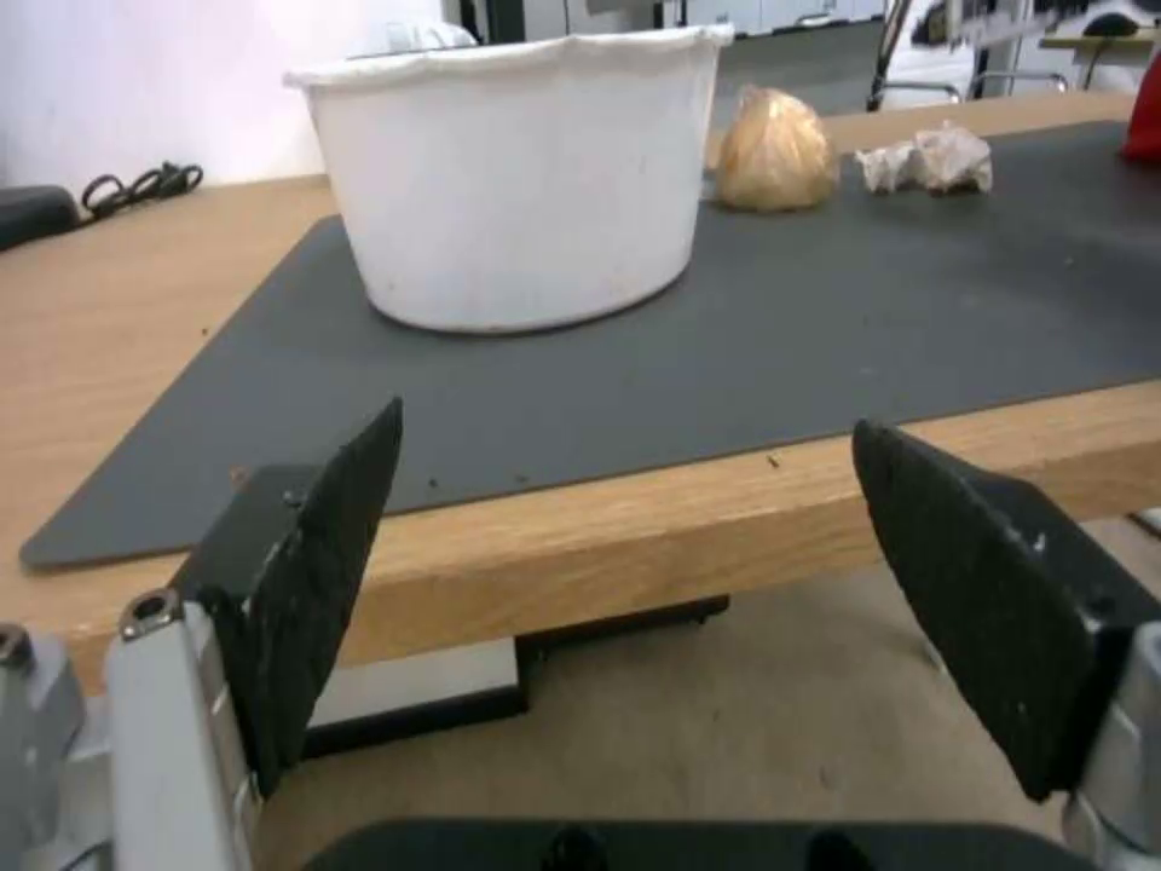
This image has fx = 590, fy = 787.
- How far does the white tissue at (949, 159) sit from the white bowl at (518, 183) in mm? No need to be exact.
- 340 millimetres.
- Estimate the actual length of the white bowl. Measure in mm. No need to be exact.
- 181 millimetres.
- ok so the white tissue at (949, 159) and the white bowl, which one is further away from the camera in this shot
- The white tissue.
